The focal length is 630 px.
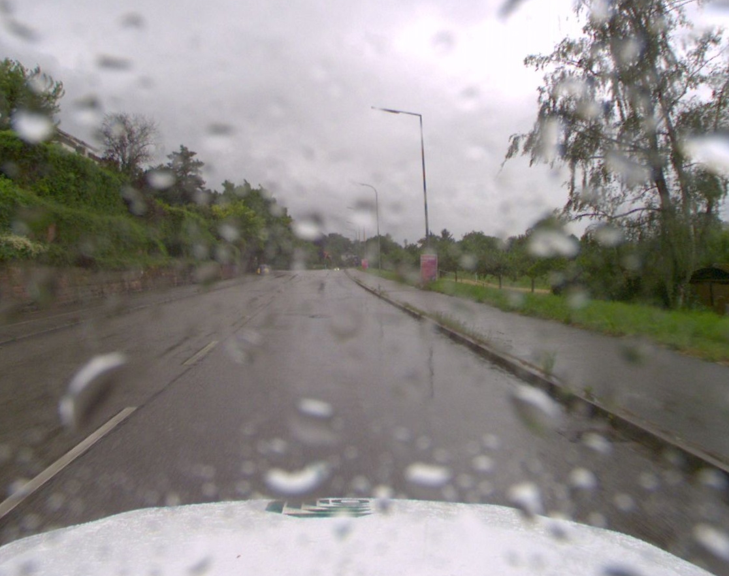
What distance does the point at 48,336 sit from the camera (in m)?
14.2

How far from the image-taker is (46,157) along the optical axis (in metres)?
23.8

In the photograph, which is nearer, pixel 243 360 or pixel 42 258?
pixel 243 360

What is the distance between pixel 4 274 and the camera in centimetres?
1867

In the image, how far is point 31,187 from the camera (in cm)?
2282

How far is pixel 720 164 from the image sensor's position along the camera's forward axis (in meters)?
21.2

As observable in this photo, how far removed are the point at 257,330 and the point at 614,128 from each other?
13720 mm

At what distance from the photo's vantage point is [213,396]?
7.37 m

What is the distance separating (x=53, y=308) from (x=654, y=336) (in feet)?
62.9

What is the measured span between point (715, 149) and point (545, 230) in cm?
649

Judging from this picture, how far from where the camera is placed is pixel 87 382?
8.31m

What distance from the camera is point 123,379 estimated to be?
8481mm

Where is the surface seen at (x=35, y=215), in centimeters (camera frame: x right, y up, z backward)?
(-1169, 250, -2124)

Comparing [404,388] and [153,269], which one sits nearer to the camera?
[404,388]

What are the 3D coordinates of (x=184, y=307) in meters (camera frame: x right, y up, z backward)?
(-6.74, -0.71, -22.83)

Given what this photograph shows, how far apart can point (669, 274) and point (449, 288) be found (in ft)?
24.6

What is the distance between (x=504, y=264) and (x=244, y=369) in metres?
59.8

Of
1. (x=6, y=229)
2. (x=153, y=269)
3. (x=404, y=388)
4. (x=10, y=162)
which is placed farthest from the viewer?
(x=153, y=269)

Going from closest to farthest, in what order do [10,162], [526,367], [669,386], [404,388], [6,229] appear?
[669,386]
[404,388]
[526,367]
[6,229]
[10,162]

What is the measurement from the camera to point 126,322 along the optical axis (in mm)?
17133

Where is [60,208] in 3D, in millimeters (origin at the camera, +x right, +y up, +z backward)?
(-12353, 3173, -24382)

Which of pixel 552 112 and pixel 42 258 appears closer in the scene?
pixel 42 258

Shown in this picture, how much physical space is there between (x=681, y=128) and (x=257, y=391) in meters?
18.3
